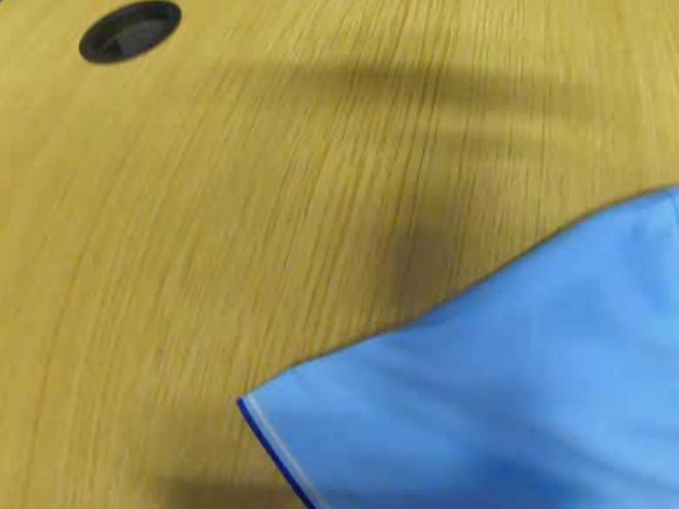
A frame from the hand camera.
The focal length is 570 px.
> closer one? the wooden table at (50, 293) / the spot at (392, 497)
the spot at (392, 497)
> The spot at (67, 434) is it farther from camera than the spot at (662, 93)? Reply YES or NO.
NO
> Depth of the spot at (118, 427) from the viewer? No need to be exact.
around 15 cm
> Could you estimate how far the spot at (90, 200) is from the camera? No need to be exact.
around 19 cm
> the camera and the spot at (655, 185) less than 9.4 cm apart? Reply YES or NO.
NO
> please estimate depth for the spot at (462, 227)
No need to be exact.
around 18 cm
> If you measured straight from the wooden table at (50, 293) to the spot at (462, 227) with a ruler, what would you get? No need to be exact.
around 14 cm
